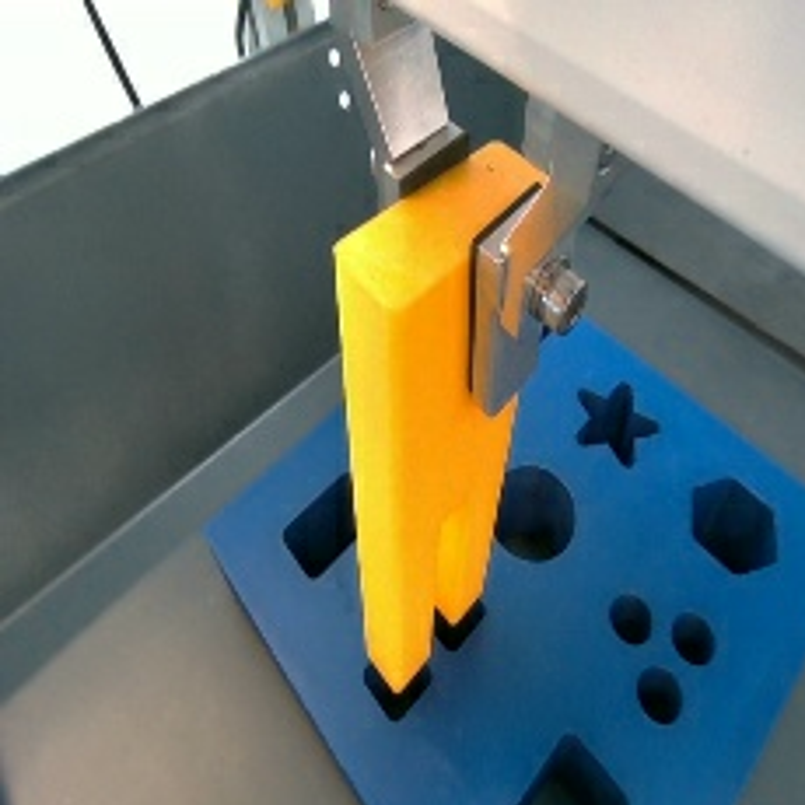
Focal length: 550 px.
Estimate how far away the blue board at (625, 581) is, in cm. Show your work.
Physical size ≈ 23.9 cm
Opposite edges: (336, 760), (789, 481)
Size in pixels = √((789 - 336)² + (760 - 481)²) = 532 px
Depth = focal length × physical size / size in pixels = 550 × 23.9 / 532 = 24.7 cm
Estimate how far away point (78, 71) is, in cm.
31.6
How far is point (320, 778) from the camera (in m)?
0.259
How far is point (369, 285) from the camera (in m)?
0.111
